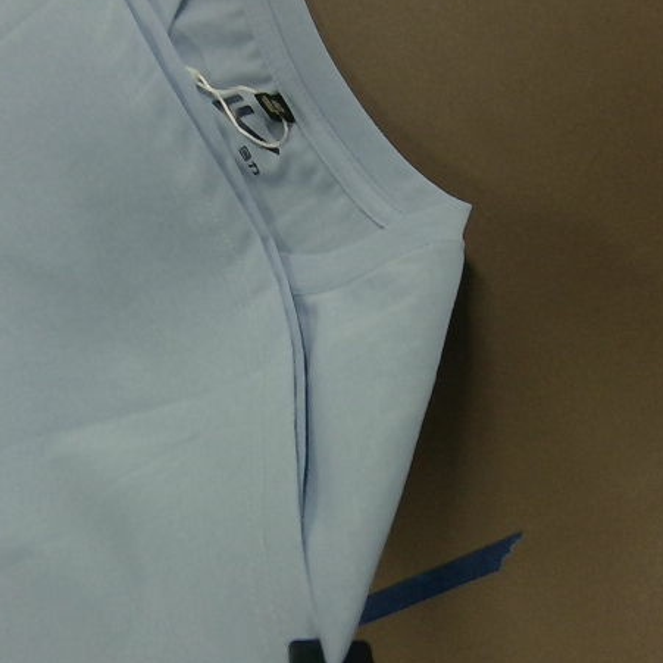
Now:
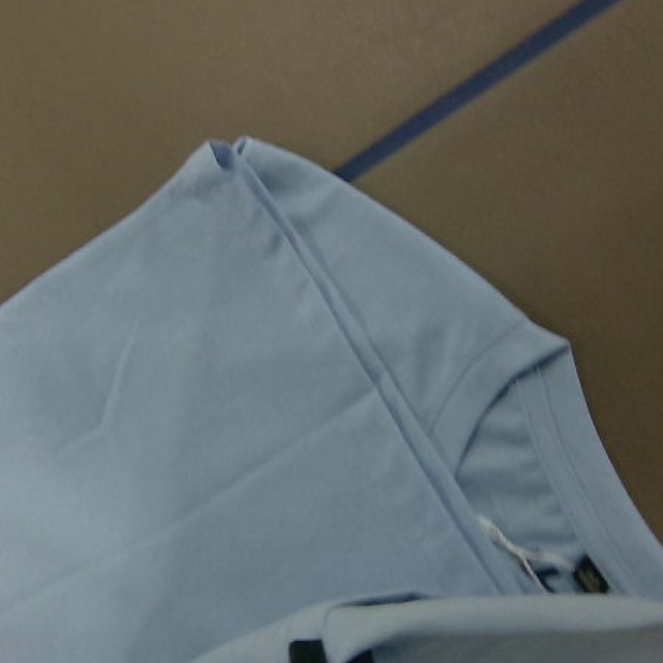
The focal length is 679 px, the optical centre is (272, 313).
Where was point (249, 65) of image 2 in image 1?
out of view
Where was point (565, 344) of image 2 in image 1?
out of view
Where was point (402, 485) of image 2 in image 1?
[121, 45]
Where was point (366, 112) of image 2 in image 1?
out of view
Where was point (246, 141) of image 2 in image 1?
out of view
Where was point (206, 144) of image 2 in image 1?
out of view
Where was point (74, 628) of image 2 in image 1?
out of view
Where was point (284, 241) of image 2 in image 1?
out of view
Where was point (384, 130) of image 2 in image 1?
out of view
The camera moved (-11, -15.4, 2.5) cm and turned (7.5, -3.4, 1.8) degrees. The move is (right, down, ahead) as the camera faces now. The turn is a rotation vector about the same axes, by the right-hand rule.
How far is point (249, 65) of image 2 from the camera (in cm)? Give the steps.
In image 1: out of view, so can't triangulate
Depth ~ 34.8 cm
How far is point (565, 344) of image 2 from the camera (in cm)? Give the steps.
In image 1: out of view, so can't triangulate
Depth ~ 28.6 cm
